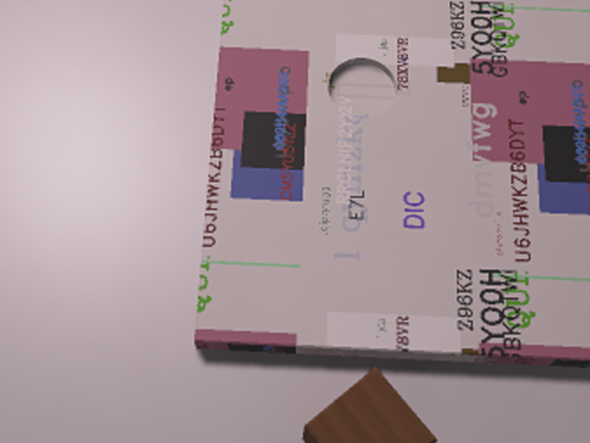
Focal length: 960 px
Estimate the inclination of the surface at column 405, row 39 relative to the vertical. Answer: 90°.
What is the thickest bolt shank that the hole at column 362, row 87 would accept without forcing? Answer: 2.1 cm.
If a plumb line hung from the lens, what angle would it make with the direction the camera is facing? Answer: 21°.
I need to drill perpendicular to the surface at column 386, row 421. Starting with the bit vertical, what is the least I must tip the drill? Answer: 0°.
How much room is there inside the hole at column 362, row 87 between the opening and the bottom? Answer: 0.4 cm.
